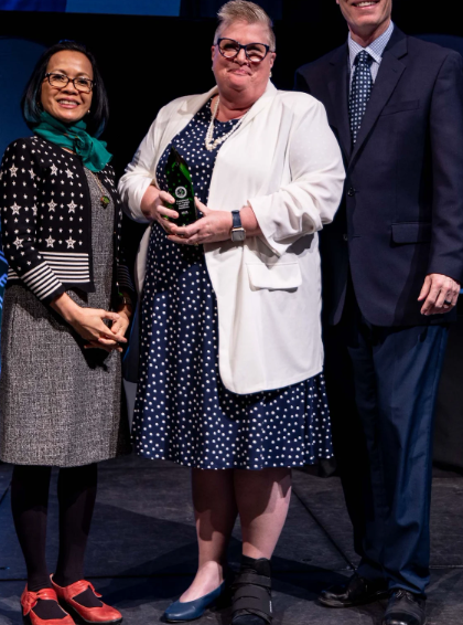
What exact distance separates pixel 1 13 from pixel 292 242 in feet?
9.03

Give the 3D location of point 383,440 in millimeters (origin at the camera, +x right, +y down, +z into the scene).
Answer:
(403, 338, 2404)

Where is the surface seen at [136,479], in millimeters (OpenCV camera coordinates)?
(-428, 750, 4075)

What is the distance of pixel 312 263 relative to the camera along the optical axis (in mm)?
2363

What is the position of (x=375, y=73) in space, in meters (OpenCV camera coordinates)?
(0.39, -0.65, 2.43)

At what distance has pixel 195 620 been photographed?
2.42m

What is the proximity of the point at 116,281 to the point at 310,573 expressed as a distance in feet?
3.64

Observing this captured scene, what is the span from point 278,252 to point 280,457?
52cm

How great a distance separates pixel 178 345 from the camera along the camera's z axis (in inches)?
91.5

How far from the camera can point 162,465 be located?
4.36m

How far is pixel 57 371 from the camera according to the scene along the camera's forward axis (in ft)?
7.49

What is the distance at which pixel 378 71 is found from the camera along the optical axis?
7.83 ft

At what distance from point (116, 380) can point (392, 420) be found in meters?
0.74

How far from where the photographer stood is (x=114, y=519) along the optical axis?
11.2ft

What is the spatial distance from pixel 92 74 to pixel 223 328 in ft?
2.52

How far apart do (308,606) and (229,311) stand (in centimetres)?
88

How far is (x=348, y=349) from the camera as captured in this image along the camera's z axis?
2.44m

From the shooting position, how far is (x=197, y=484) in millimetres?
2446
